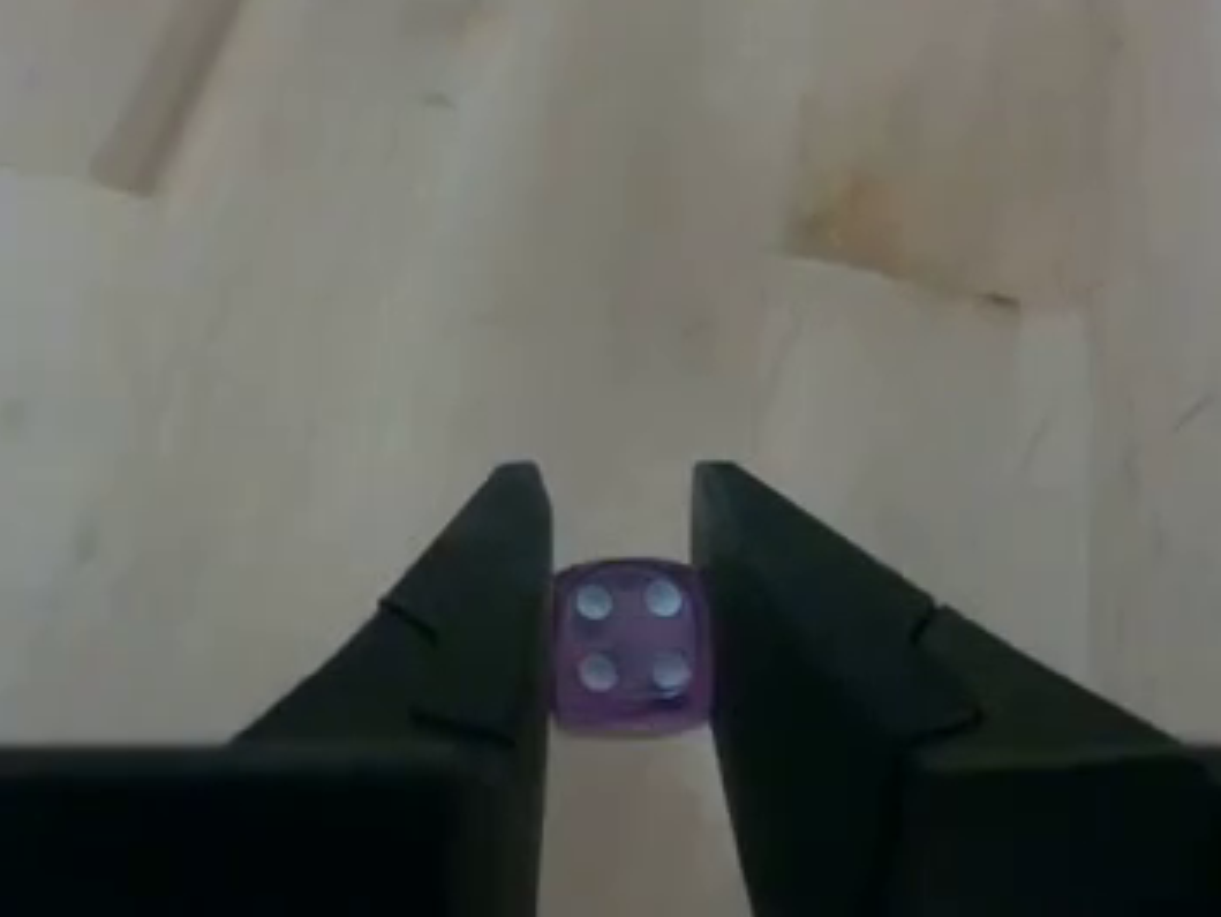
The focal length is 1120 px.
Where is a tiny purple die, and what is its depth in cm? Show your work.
Location: (627, 641)
Opposite edges: (631, 558), (631, 735)
Span in pixels = 735 − 558 = 177 px
Physical span ≈ 1.4 cm
Distance = focal length × physical span ÷ span in pixels = 1120 × 1.4 ÷ 177 = 8.9 cm
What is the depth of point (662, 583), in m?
0.093
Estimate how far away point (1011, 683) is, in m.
0.064
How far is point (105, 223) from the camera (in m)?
0.156
